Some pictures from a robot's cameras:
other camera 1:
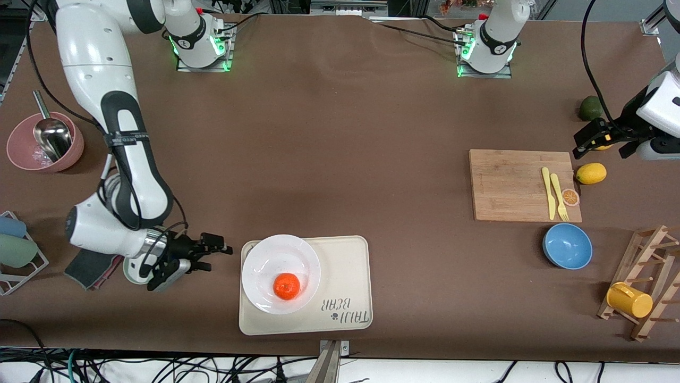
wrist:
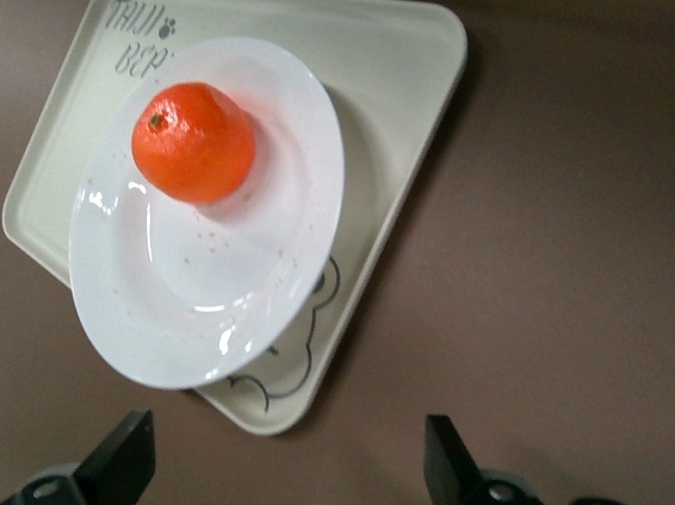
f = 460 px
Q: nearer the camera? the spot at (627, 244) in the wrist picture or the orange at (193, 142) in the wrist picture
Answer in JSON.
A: {"estimate": "spot at (627, 244) in the wrist picture"}
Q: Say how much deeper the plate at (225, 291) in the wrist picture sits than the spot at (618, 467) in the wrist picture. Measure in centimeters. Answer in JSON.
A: {"estimate_cm": 9.9}
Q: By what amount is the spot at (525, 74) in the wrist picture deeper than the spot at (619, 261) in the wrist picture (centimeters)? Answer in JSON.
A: {"estimate_cm": 3.6}
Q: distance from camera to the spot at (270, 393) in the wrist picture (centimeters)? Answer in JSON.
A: {"estimate_cm": 26.0}
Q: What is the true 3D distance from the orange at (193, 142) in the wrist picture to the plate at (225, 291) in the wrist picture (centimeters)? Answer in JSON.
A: {"estimate_cm": 9.2}
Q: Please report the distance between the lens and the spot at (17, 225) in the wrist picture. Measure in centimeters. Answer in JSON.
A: {"estimate_cm": 41.5}
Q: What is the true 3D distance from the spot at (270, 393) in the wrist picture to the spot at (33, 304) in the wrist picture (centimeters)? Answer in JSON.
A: {"estimate_cm": 26.0}
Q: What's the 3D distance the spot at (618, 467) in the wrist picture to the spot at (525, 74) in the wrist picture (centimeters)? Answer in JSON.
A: {"estimate_cm": 18.7}
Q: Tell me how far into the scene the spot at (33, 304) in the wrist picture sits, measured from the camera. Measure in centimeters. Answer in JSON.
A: {"estimate_cm": 38.7}
